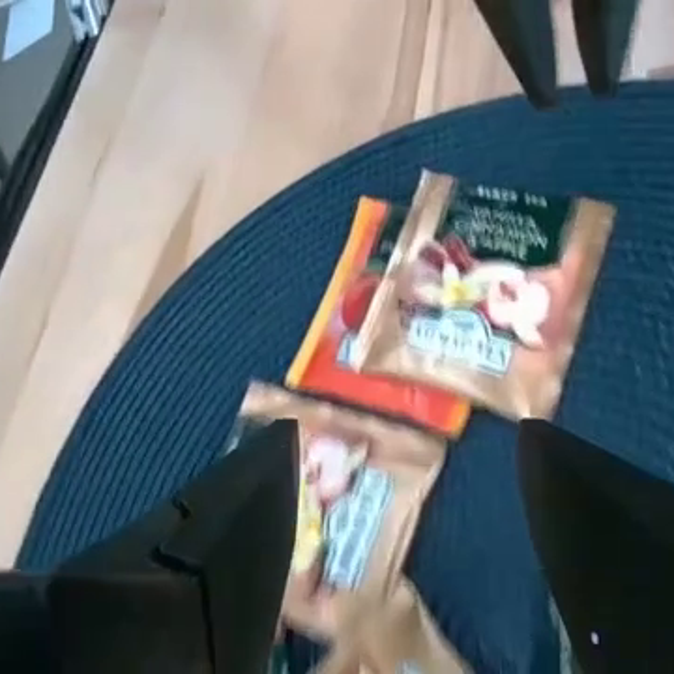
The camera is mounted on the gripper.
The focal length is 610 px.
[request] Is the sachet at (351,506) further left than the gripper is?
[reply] Yes.
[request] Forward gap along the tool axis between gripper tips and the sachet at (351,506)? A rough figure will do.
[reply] The sachet at (351,506) is 6 centimetres ahead.
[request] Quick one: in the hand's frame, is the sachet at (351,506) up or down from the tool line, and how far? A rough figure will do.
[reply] Should be 6 centimetres down.
